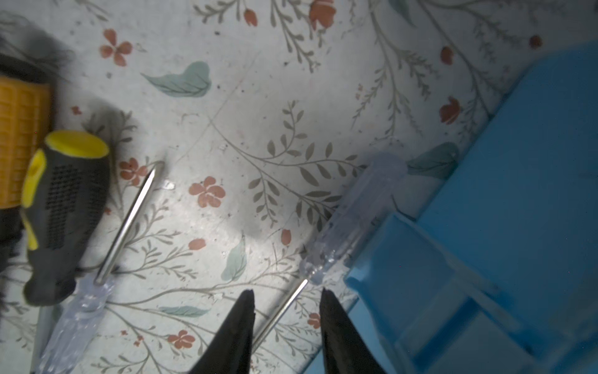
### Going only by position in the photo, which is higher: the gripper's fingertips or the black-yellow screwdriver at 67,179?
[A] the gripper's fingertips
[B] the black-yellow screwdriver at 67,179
B

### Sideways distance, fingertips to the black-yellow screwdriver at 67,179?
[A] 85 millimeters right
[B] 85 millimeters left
B

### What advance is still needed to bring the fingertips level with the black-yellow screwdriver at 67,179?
13 millimeters

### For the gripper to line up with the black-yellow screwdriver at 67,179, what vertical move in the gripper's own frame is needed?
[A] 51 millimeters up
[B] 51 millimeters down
A

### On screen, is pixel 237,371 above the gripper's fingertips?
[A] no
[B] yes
A

